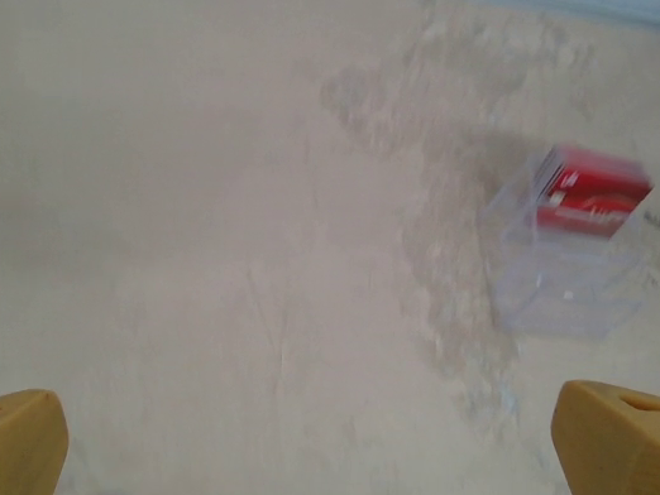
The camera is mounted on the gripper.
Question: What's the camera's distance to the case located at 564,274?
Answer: 42.7 centimeters

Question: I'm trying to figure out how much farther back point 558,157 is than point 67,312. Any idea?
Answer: 9.3 centimeters

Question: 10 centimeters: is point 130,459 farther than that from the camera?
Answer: yes

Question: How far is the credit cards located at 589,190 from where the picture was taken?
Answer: 37.1 centimeters

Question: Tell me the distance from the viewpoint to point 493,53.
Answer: 51.2 centimeters

